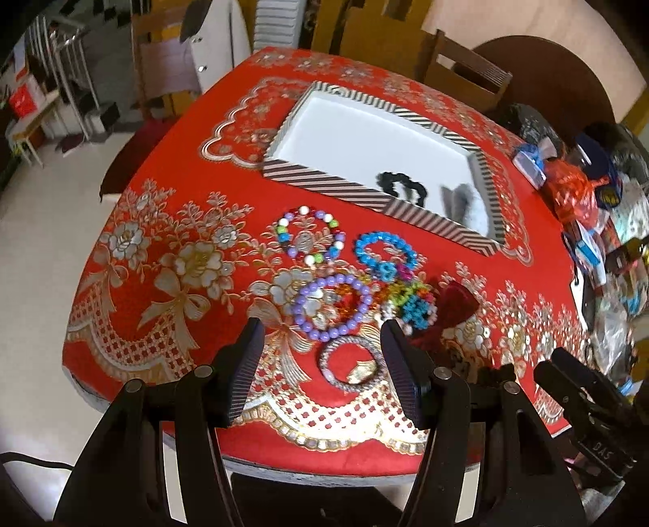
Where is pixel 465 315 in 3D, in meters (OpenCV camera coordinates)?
(0.148, 0.052, 0.223)

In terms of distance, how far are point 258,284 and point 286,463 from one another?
17.2 centimetres

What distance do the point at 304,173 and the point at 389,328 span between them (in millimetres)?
204

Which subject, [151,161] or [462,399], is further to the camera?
[151,161]

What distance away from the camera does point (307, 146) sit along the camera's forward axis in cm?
31.3

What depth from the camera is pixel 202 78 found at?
0.644m

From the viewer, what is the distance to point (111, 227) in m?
0.220

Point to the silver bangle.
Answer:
(352,365)

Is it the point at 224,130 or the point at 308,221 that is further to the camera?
the point at 224,130

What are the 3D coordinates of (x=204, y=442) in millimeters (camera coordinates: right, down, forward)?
(-30, 46, 47)

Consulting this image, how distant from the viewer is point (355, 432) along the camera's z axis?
192 mm

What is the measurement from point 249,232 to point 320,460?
236mm

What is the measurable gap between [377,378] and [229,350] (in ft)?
0.550

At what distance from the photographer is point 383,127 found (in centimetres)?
36.9

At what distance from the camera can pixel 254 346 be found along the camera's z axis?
10.3 cm

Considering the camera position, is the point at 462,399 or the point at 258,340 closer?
the point at 462,399

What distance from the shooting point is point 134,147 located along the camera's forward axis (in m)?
0.656

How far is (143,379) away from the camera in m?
0.172
